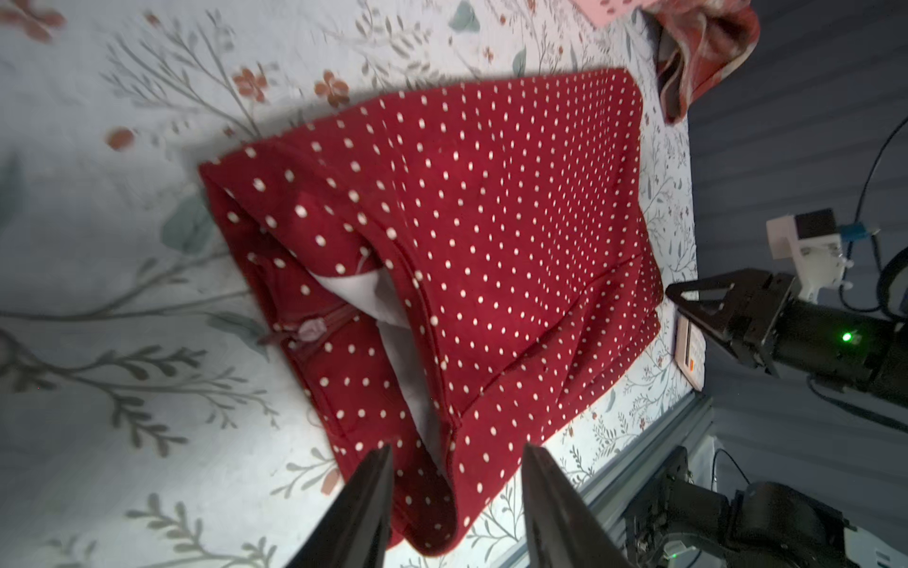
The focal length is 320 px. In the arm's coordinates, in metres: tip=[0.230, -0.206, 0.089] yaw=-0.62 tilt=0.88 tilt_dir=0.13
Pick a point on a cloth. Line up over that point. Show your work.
Cloth: pixel (468, 188)
Where the gripper would land: (356, 412)
Gap right in the image ≈ 0.072 m
Gap up in the image ≈ 0.115 m
Image right, in the arm's axes = (cos(yaw), sin(yaw)) = (cos(-0.62), sin(-0.62)) = (0.814, -0.581)
Image up, in the arm's axes = (-sin(yaw), cos(yaw)) = (0.581, 0.814)
Move = gap right × image right + gap up × image up = 0.072 × (0.814, -0.581) + 0.115 × (0.581, 0.814) = (0.125, 0.052) m
New position = tip + move = (0.230, -0.206) + (0.125, 0.052) = (0.355, -0.154) m
Length of the move = √(0.125² + 0.052²) = 0.135 m
Lined up before the move (within 0.02 m)? 0.135 ≥ 0.02, so no
